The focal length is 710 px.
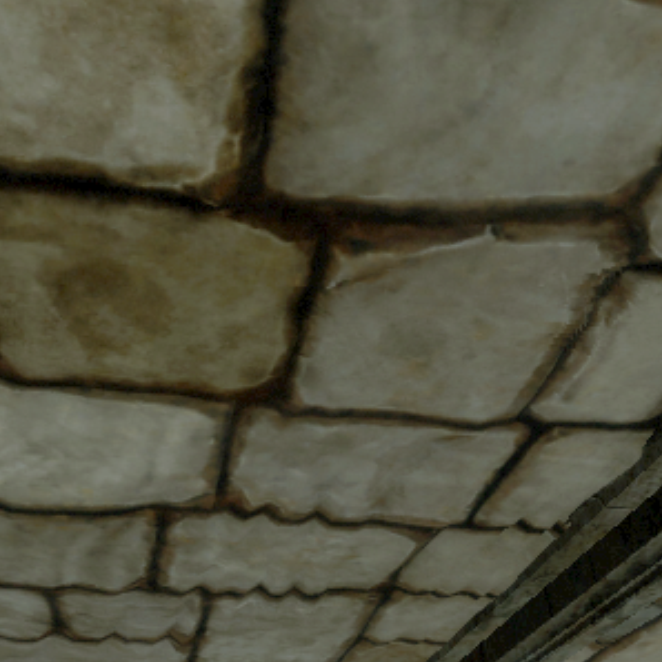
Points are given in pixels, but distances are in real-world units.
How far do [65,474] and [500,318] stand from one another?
691mm

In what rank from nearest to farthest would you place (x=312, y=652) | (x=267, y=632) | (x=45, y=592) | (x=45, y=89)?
(x=45, y=89), (x=45, y=592), (x=267, y=632), (x=312, y=652)

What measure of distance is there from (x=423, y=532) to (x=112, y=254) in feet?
2.72

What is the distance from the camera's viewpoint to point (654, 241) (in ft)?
2.44

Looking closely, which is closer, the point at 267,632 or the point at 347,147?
the point at 347,147

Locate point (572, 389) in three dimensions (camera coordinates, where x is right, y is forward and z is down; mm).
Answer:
(338, 993, 76)

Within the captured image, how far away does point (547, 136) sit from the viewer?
64cm

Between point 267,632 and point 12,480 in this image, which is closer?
point 12,480

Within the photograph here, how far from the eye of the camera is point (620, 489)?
3.97 ft

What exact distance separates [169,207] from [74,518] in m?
0.73

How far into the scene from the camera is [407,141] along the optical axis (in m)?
0.64

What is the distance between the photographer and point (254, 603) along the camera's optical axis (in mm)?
1645

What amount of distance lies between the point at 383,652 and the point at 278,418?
1200mm

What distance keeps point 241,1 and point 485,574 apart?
4.34 feet

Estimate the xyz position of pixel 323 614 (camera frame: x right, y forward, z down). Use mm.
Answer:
(-11, 1701, 619)

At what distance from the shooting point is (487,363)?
3.05ft

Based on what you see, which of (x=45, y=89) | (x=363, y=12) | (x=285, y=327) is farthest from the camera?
(x=285, y=327)

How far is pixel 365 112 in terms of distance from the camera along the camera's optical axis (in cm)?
61

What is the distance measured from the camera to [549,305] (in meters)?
0.84

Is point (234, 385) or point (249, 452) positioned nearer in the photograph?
point (234, 385)

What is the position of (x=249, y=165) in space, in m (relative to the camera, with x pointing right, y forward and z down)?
(-0.08, 0.67, -0.16)

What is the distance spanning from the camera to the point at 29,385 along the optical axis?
3.07ft

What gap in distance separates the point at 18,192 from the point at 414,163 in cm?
38
